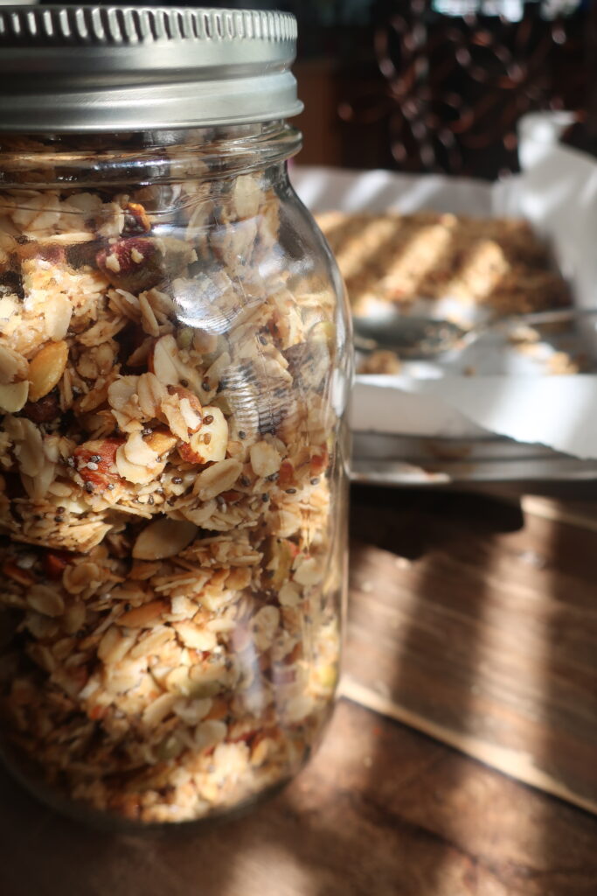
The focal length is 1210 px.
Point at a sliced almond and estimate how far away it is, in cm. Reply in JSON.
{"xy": [163, 539], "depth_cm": 28.4}
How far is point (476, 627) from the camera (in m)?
0.356
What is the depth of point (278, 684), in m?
0.311
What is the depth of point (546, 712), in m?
0.332
